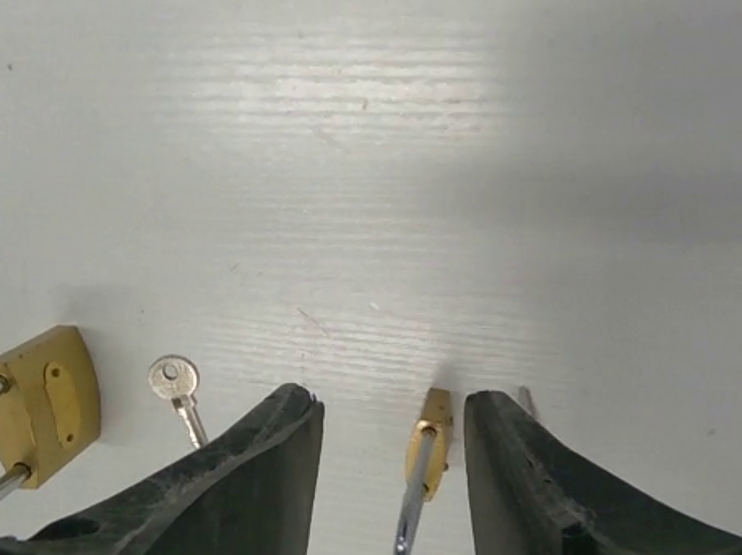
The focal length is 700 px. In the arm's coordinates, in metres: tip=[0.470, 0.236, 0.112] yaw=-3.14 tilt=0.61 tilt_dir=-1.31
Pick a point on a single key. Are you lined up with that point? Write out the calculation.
Single key: pixel (176, 390)
Spot straight below the gripper: (442, 286)
Error right in the image ≈ -0.101 m
Error up in the image ≈ -0.047 m
Image right, in the arm's axes = (cos(yaw), sin(yaw)) = (cos(-3.14), sin(-3.14)) = (-1.000, -0.002)
Image up, in the arm's axes = (-sin(yaw), cos(yaw)) = (0.002, -1.000)
Move = error right · image right + error up · image up = -0.101 · (-1.000, -0.002) + (-0.047) · (0.002, -1.000) = (0.101, 0.047) m
Target = tip + move = (0.470, 0.236) + (0.101, 0.047) = (0.571, 0.283) m
Length of the move = √(0.101² + 0.047²) = 0.111 m
Lined up (within 0.02 m)? 0.111 ≥ 0.02, so no
